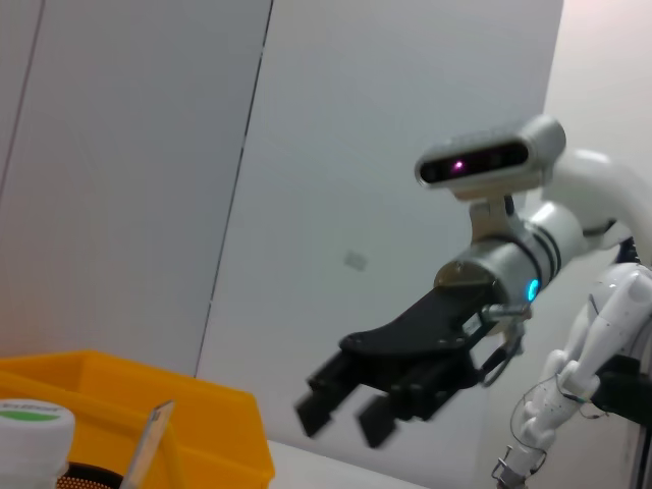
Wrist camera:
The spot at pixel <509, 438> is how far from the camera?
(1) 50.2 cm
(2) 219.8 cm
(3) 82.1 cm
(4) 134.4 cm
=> (2) 219.8 cm
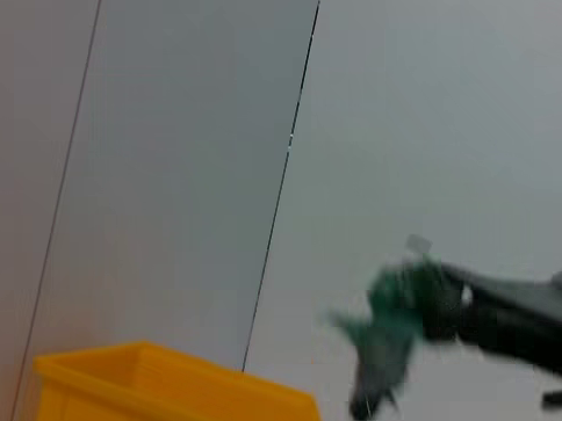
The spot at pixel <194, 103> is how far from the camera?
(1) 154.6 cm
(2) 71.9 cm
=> (2) 71.9 cm
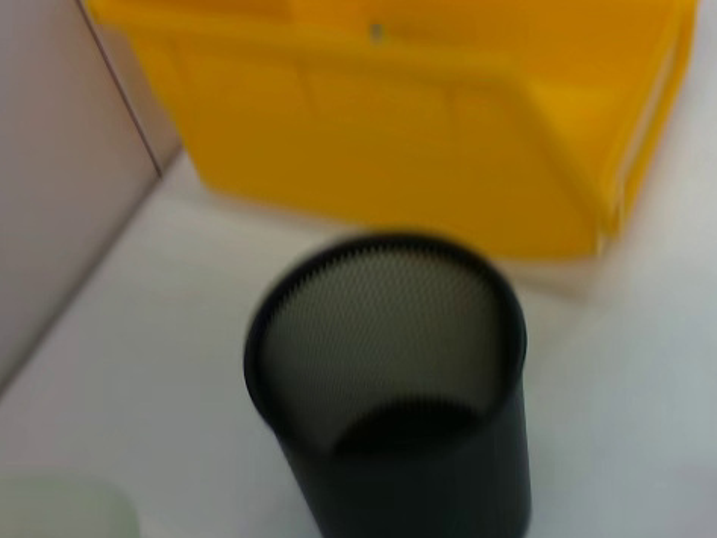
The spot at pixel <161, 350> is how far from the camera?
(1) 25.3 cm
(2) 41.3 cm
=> (2) 41.3 cm
